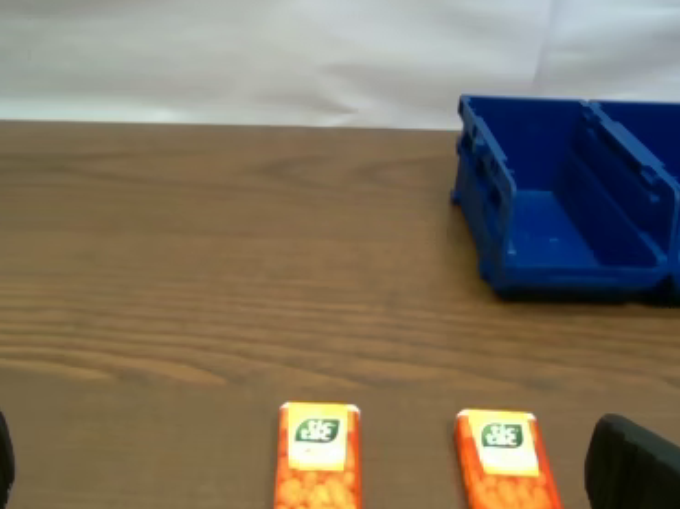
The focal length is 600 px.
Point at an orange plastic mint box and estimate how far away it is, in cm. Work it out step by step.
Pixel: (318, 467)
Opposite edges: (276, 473), (359, 473)
Span in pixels = 359 - 276 = 83 px
Real span ≈ 3.7 cm
Distance from the camera = focal length · real span / span in pixels = 600 · 3.7 / 83 = 26.7 cm
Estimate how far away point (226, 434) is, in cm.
29.0
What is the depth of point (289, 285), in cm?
38.8
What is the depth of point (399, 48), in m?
0.55
